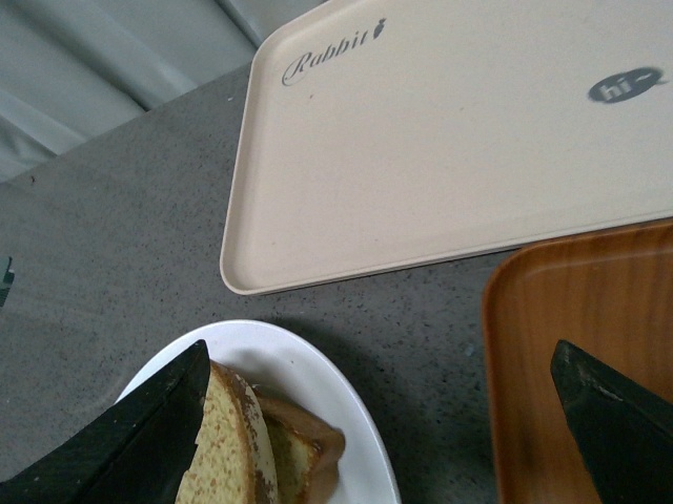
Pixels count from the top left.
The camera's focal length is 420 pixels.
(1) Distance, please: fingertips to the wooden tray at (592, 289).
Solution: Around 142mm
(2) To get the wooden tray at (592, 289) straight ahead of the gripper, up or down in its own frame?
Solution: Down
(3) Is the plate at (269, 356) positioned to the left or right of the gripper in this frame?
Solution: Left
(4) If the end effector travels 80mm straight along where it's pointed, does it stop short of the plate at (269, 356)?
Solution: Yes
